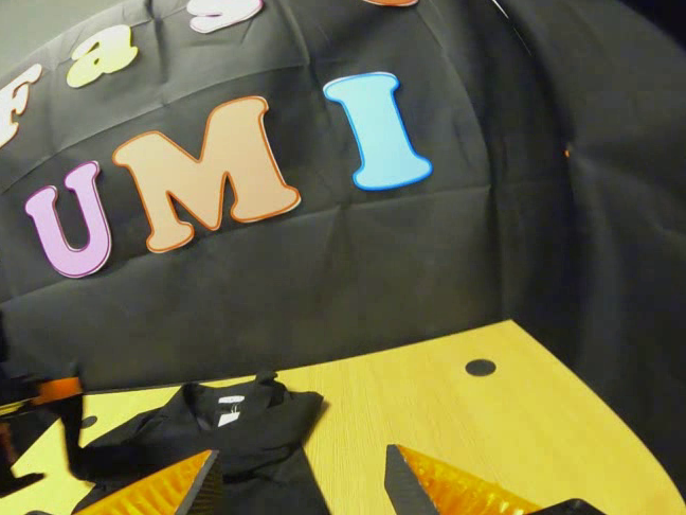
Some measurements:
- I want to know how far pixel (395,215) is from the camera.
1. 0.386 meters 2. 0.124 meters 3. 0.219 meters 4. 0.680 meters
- 4
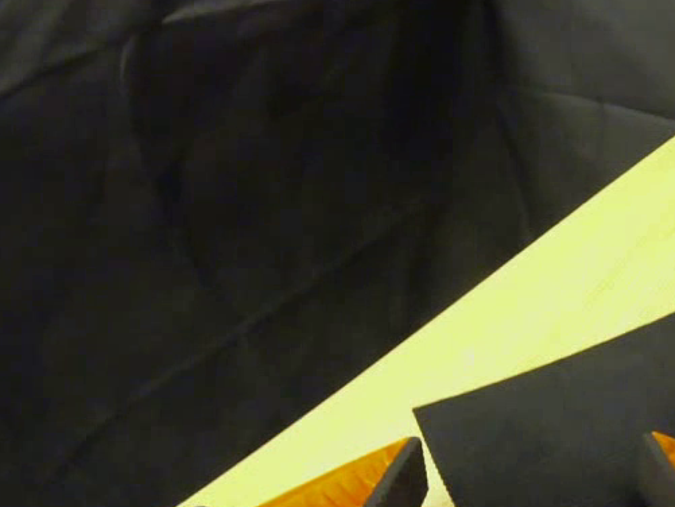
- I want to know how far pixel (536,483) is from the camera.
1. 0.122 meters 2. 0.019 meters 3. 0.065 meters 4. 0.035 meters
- 1
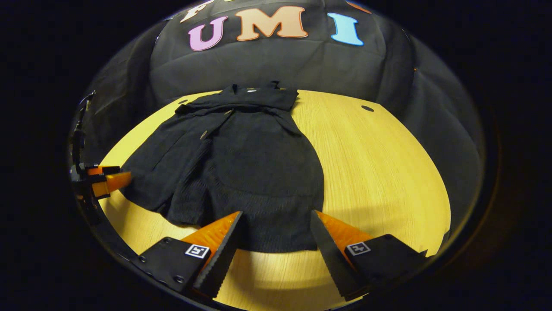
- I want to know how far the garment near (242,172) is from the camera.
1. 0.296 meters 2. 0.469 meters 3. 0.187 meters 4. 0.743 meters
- 3
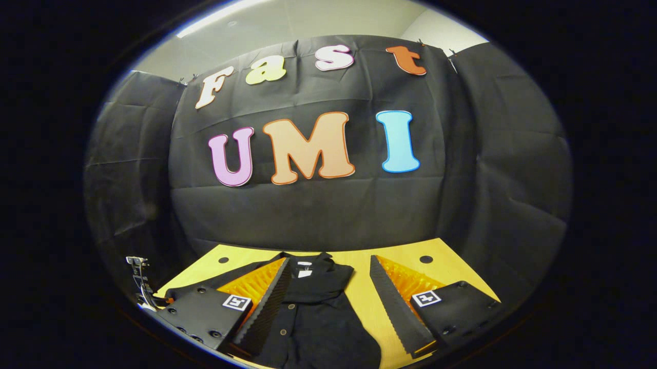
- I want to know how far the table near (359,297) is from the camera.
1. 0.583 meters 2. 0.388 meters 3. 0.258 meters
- 2
